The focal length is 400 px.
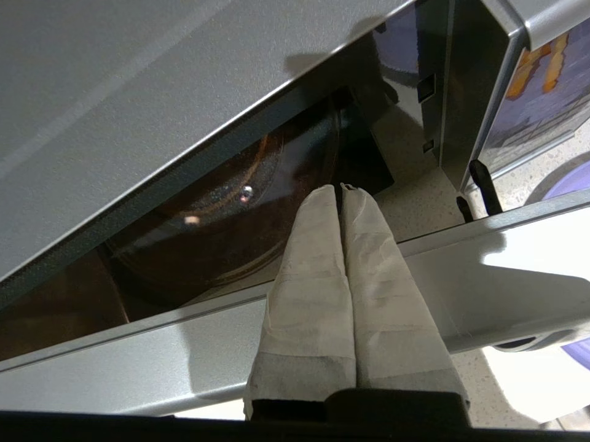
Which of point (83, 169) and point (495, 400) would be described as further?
point (495, 400)

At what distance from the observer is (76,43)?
14.3 cm

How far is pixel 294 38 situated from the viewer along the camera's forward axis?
0.379 feet

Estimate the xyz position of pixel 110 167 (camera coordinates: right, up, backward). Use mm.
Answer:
(-63, 18, -135)

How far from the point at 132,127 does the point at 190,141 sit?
0.076 ft

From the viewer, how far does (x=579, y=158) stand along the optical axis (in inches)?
12.69

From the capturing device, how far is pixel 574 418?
313mm

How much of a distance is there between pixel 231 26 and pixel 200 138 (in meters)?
0.036

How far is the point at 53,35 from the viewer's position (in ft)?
0.484

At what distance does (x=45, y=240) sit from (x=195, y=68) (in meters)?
0.084

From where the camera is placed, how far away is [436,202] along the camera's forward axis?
344 millimetres

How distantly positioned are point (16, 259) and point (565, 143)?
38.6 centimetres

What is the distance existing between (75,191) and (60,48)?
0.178 feet

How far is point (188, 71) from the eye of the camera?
0.126m

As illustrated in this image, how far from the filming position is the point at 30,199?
14.7 cm

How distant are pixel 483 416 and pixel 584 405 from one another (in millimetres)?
77

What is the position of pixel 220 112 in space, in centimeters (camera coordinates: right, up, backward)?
(-2.3, 3.4, -12.3)

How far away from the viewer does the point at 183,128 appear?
12.7 centimetres

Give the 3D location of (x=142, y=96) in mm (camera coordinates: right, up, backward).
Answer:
(-51, 42, -132)
